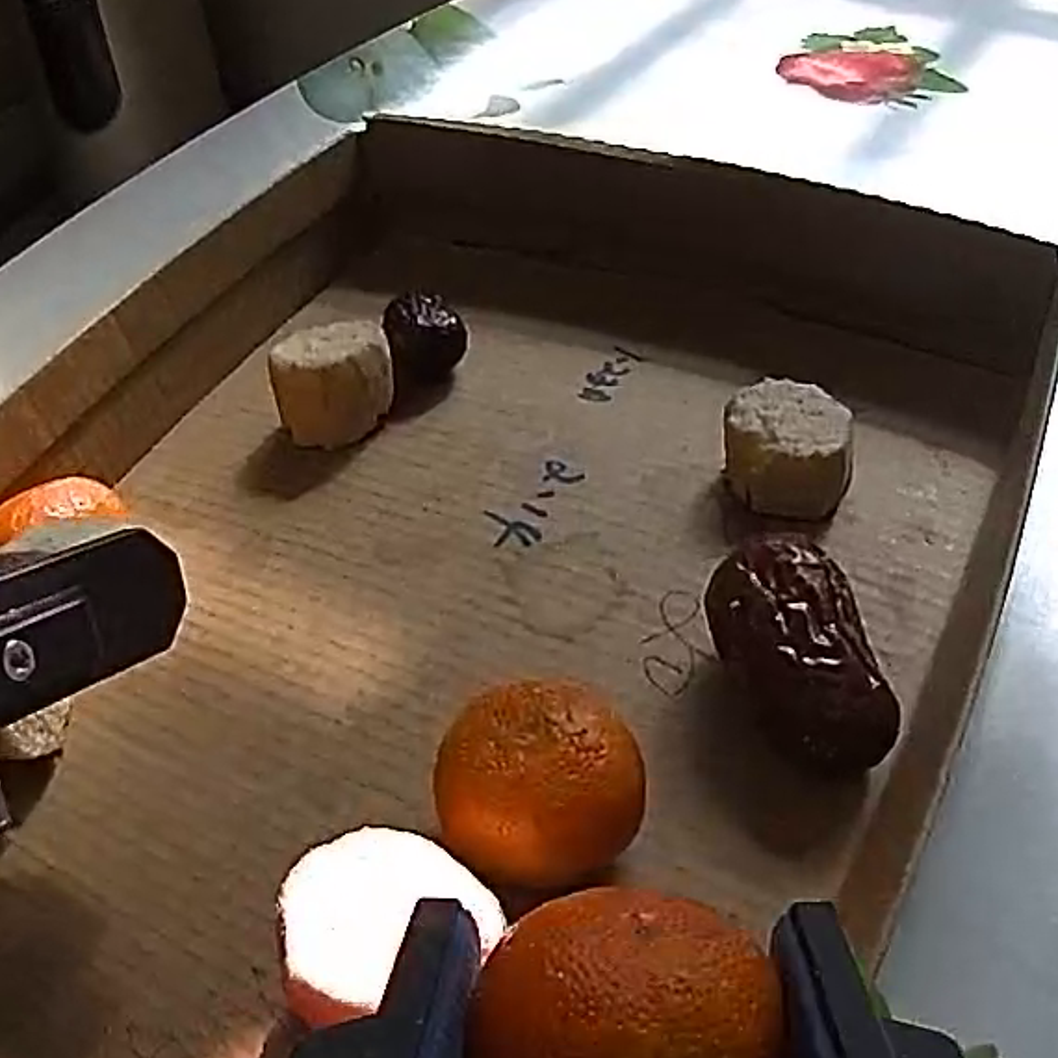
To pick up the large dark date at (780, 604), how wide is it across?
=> roughly 0.9 inches
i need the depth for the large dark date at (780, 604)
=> roughly 7.4 inches
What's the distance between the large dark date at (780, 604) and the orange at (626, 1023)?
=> roughly 4.0 inches
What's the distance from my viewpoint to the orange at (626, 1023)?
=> roughly 4.0 inches
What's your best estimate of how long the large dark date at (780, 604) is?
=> roughly 1.7 inches
